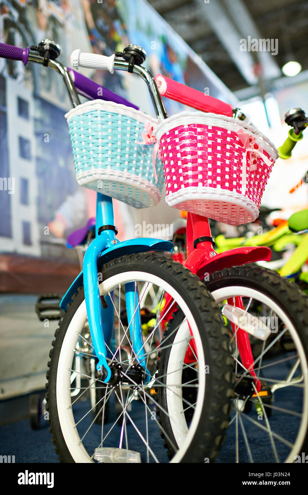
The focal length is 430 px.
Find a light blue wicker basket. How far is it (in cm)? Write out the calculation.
Pixel: (115, 153)
Opposite edges: (82, 104), (150, 205)
Apparent size = √((150 - 82)² + (205 - 104)²) = 122 px
Physical size ≈ 21.3 cm
Depth = focal length · physical size / apparent size = 430 · 21.3 / 122 = 75.1 cm
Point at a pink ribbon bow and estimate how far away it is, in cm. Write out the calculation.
Pixel: (252, 157)
Opposite edges: (244, 195), (248, 132)
Apparent size = √((248 - 244)² + (195 - 132)²) = 63 px
Physical size ≈ 10.1 cm
Depth = focal length · physical size / apparent size = 430 · 10.1 / 63 = 68.9 cm
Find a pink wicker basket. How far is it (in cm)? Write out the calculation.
Pixel: (214, 165)
Opposite edges: (161, 124), (260, 201)
Apparent size = √((260 - 161)² + (201 - 124)²) = 125 px
Physical size ≈ 19.9 cm
Depth = focal length · physical size / apparent size = 430 · 19.9 / 125 = 68.5 cm
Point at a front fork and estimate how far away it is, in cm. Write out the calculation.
Pixel: (94, 301)
Opposite edges: (97, 192), (108, 381)
Apparent size = √((108 - 97)² + (381 - 192)²) = 189 px
Physical size ≈ 34.7 cm
Depth = focal length · physical size / apparent size = 430 · 34.7 / 189 = 78.9 cm
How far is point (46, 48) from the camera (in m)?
0.830
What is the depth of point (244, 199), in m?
0.686
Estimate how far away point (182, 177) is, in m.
0.681
